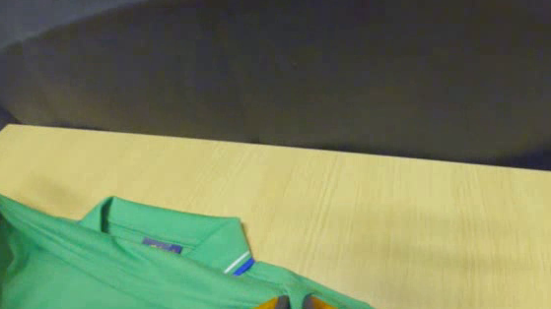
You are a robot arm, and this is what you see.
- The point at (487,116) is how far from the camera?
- Approximately 235 mm
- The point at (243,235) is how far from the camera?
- Approximately 238 mm
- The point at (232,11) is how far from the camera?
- Approximately 229 mm
